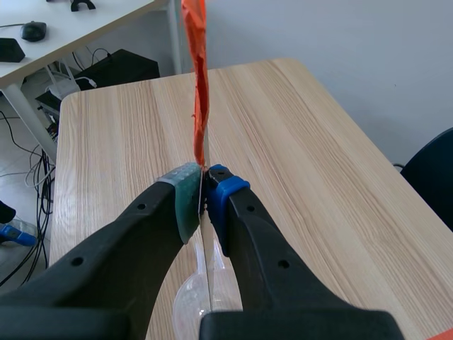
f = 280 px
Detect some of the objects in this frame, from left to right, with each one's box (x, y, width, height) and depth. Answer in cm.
- white desk: [0, 0, 181, 162], 89.9 cm
- black computer mouse: [21, 21, 26, 21], 83.8 cm
- black box: [35, 50, 125, 69], 122.3 cm
- white power adapter: [49, 79, 32, 21], 110.0 cm
- clear plastic spoon: [172, 240, 70, 100], 36.4 cm
- black chair: [401, 128, 52, 103], 56.4 cm

